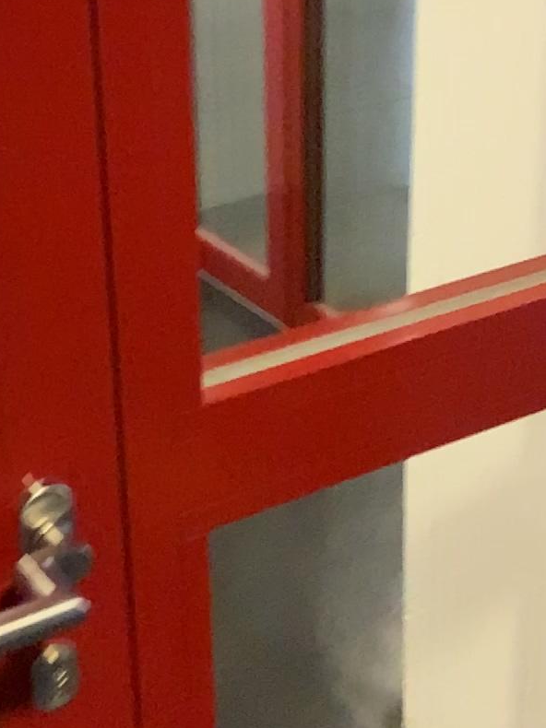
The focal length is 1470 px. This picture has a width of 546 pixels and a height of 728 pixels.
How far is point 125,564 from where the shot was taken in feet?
2.96

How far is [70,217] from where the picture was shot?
79 centimetres

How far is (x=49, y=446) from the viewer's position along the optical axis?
0.84m

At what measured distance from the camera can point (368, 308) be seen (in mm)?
981

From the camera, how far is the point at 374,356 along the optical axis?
946 mm

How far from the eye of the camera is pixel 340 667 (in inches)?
93.7

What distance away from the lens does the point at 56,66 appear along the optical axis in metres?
0.74
